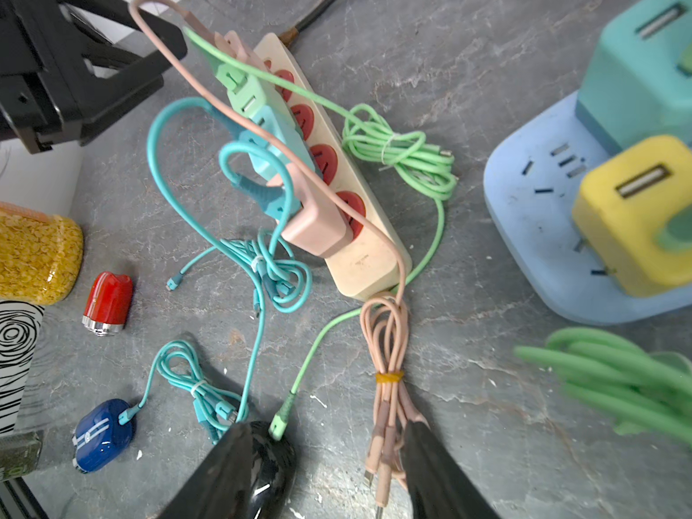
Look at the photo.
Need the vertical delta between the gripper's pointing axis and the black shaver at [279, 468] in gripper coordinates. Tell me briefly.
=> Should be 0.116 m down.
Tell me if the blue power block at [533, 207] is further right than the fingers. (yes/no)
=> Yes.
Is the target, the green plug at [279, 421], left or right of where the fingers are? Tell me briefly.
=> Left, no doubt.
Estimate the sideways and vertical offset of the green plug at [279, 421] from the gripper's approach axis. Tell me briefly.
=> You'd move 0.034 m left and 0.099 m down.
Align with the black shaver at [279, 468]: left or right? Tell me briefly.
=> The black shaver at [279, 468]? left.
